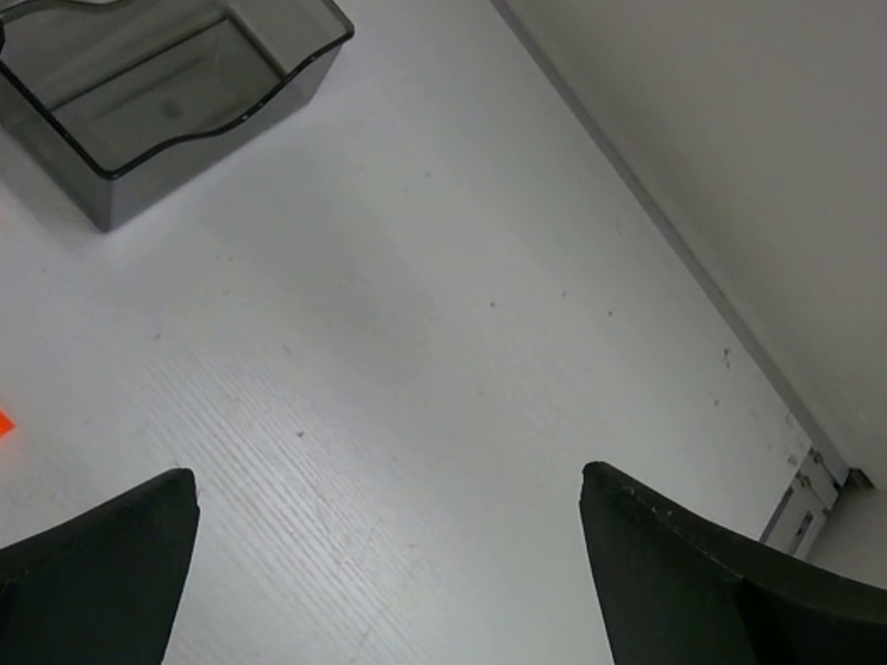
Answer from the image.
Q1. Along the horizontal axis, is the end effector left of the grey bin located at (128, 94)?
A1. no

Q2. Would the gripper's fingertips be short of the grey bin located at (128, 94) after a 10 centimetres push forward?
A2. yes

